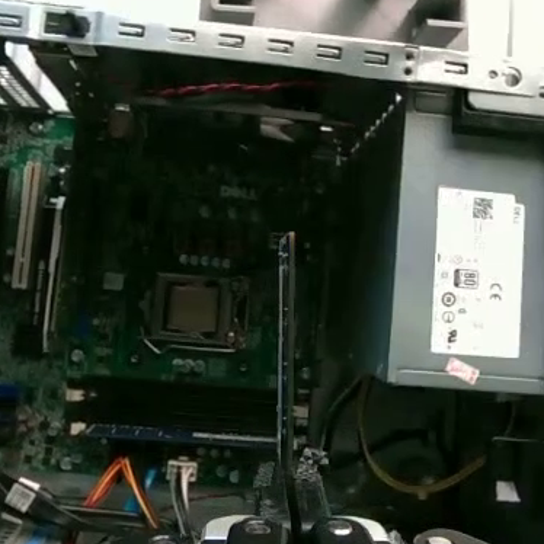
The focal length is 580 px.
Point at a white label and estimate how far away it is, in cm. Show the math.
Location: (480, 224)
Edge pixels: (475, 354), (481, 192)
Apparent size = √((481 − 475)² + (354 − 192)²) = 162 px
Actual size ≈ 7.7 cm
Depth = focal length × actual size ÷ apparent size = 580 × 7.7 ÷ 162 = 27.6 cm
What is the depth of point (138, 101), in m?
0.267
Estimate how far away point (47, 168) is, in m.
0.399
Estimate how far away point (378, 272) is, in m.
0.298
